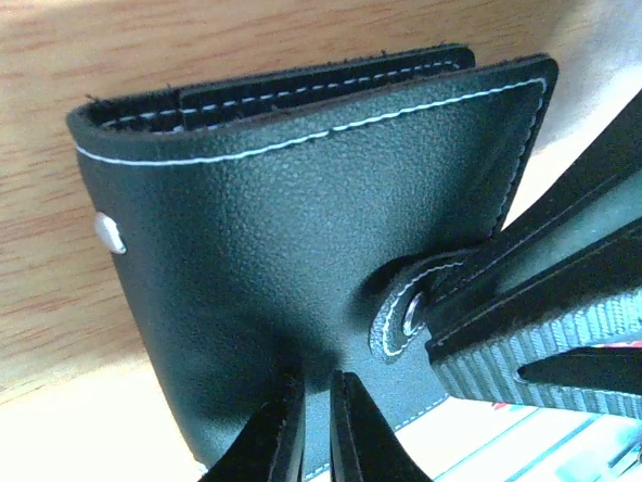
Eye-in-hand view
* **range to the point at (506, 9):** 9 cm
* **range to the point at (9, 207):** 6 cm
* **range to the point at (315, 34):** 7 cm
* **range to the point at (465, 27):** 8 cm
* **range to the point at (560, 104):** 11 cm
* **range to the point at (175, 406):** 8 cm
